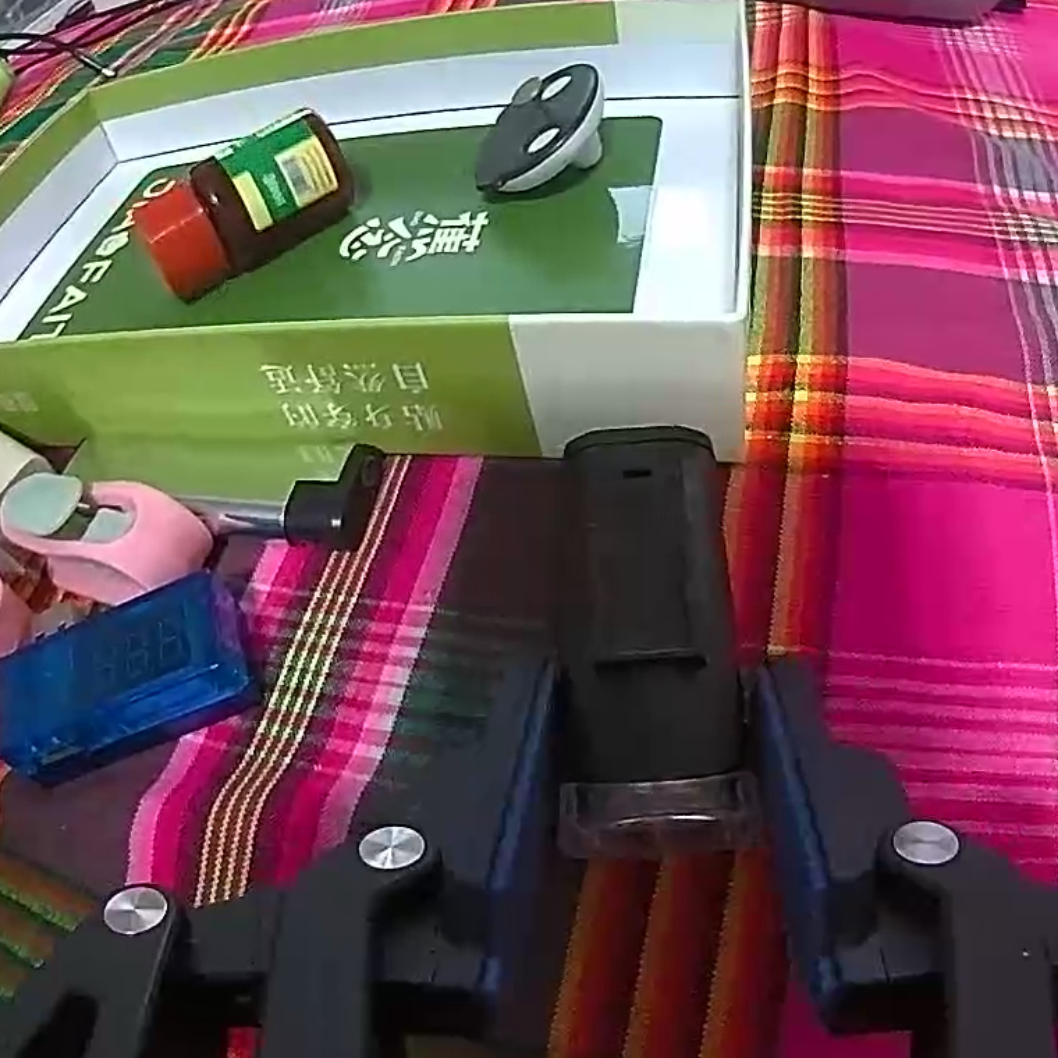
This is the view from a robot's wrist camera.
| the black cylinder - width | 0.025 m |
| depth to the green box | 0.147 m |
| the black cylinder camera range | 0.119 m |
